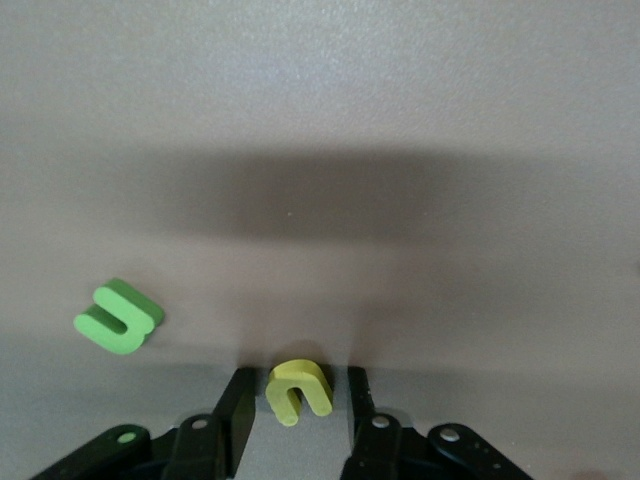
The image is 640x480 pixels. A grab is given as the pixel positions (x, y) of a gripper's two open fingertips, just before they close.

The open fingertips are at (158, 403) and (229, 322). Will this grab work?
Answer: No

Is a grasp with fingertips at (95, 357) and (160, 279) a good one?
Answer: Yes

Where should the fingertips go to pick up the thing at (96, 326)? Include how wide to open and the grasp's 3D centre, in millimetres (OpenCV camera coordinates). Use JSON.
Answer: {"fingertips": [[68, 278], [173, 353]], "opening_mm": 47, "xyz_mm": [-75, 28, 145]}

